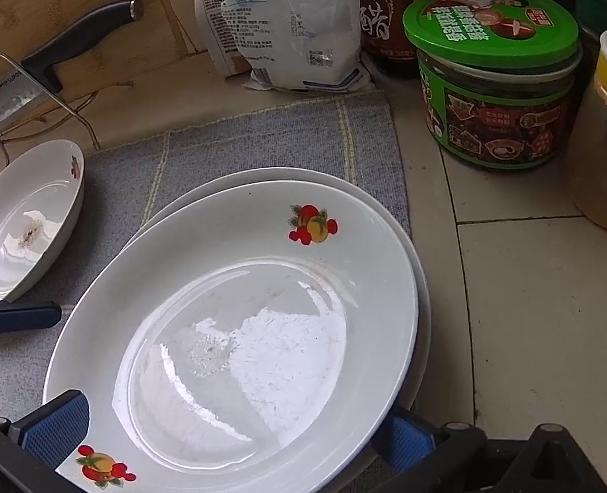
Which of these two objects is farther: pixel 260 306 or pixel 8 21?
pixel 8 21

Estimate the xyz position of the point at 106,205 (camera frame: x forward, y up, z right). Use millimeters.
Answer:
(318, 36, -156)

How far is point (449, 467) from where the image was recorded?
7.2 centimetres

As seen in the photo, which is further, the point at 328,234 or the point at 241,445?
the point at 328,234

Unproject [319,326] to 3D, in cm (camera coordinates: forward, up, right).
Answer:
(16.9, -3.2, 0.7)

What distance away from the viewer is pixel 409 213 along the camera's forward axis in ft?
0.786

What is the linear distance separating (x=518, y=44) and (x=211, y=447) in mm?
232

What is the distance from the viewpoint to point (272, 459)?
13.7cm

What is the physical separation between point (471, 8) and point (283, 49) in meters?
0.139

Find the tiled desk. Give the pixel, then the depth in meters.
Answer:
[530, 317], 0.190 meters

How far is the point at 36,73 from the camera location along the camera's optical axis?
30.9cm

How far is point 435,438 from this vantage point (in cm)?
9.3

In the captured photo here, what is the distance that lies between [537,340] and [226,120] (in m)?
0.267

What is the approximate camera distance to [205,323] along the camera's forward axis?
0.189m

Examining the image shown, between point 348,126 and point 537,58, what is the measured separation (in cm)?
14.5

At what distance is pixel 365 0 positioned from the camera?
0.257 metres

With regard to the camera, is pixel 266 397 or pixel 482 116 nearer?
pixel 266 397

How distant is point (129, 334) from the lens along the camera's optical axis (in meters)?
0.195
